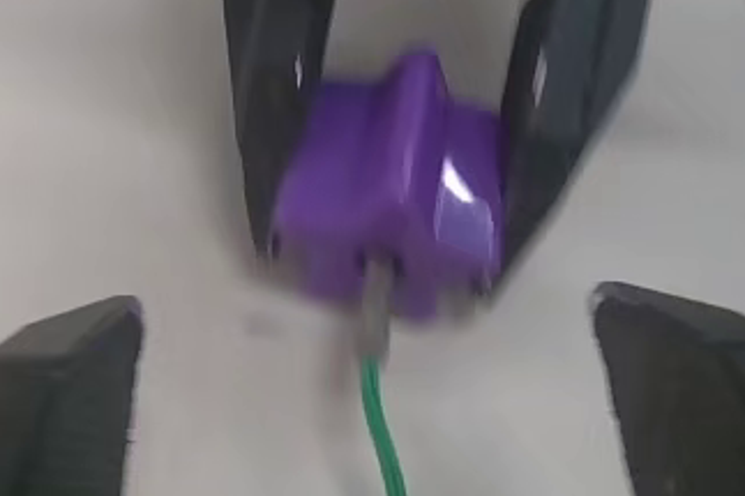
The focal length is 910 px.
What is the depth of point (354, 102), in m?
0.137
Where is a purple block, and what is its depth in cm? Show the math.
Pixel: (393, 176)
Opposite edges: (282, 184), (499, 184)
Span in the image = 499 - 282 = 217 px
Real span ≈ 3.1 cm
Depth = focal length × real span / span in the image = 910 × 3.1 / 217 = 13.0 cm
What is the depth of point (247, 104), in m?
0.131
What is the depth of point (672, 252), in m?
0.159
